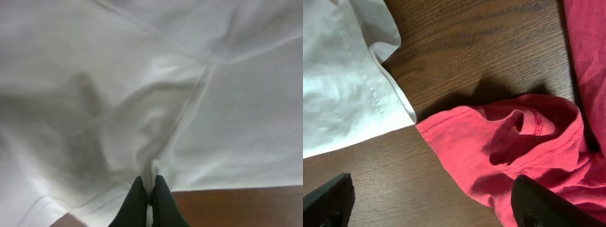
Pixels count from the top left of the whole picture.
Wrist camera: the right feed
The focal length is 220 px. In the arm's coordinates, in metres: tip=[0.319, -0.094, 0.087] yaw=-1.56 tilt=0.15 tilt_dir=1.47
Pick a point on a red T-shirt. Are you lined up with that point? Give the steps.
Red T-shirt: at (596, 86)
Where the gripper would land: (451, 101)
Gap right in the picture ≈ 0.099 m
Gap up in the picture ≈ 0.023 m
Picture right, in the arm's axes = (cos(yaw), sin(yaw)) = (cos(-1.56), sin(-1.56)) = (0.011, -1.000)
Picture up, in the arm's axes = (-sin(yaw), cos(yaw)) = (1.000, 0.011)
Move = gap right × picture right + gap up × picture up = 0.099 × (0.011, -1.000) + 0.023 × (1.000, 0.011) = (0.024, -0.099) m
Target = tip + move = (0.319, -0.094) + (0.024, -0.099) = (0.343, -0.193) m
Length of the move = √(0.024² + (-0.099)²) = 0.102 m
Lined up (within 0.02 m)? 0.102 ≥ 0.02, so no
